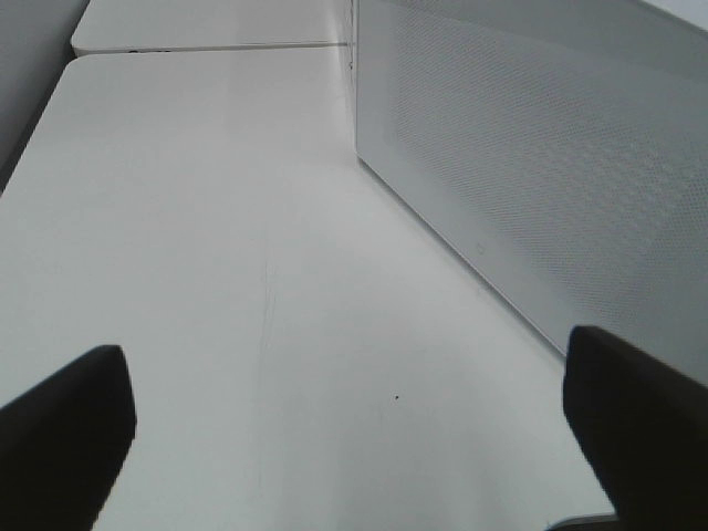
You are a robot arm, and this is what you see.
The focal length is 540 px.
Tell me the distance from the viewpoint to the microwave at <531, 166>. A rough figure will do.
In camera coordinates, the microwave at <531, 166> has a depth of 35 cm.
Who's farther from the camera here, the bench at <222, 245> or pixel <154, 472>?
Of the bench at <222, 245> and pixel <154, 472>, the more distant from the viewpoint is the bench at <222, 245>.
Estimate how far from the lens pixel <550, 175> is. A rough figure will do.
From the look of it, pixel <550, 175> is 34 cm from the camera.
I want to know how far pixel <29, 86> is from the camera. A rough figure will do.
Seen from the camera, pixel <29, 86> lies at a depth of 64 cm.
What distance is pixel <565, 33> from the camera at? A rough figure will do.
The image puts pixel <565, 33> at a depth of 29 cm.
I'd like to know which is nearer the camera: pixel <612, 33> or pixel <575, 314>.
Depth-wise, of pixel <612, 33> and pixel <575, 314>, the nearer is pixel <612, 33>.
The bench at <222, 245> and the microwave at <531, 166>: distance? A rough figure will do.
The direct distance between the bench at <222, 245> and the microwave at <531, 166> works out to 27 cm.
